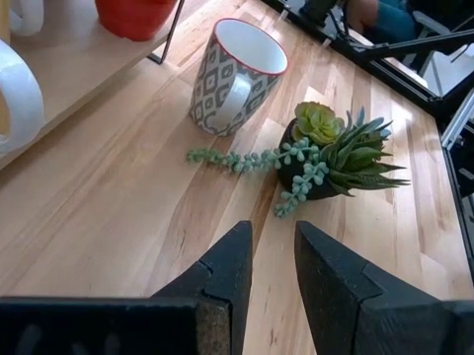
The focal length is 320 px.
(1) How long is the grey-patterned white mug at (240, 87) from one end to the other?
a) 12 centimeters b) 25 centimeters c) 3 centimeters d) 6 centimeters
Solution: a) 12 centimeters
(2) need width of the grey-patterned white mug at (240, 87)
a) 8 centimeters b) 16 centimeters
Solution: a) 8 centimeters
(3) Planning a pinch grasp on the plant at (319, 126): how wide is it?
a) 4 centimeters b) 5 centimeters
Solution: b) 5 centimeters
